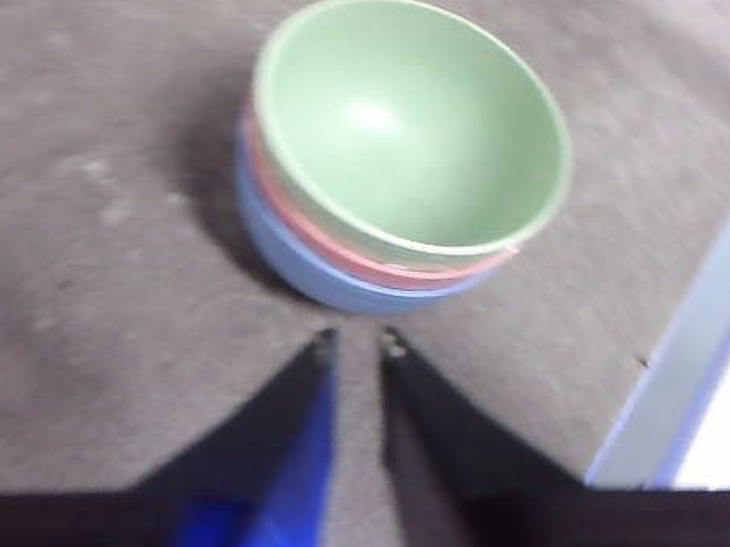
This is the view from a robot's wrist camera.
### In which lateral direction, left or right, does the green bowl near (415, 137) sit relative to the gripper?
right

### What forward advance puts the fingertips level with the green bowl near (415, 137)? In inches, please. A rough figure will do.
approximately 11 in

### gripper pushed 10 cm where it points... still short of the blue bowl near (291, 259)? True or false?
true

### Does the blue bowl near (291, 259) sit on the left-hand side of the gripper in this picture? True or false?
true

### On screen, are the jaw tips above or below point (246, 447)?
above

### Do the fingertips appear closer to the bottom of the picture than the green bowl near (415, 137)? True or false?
true

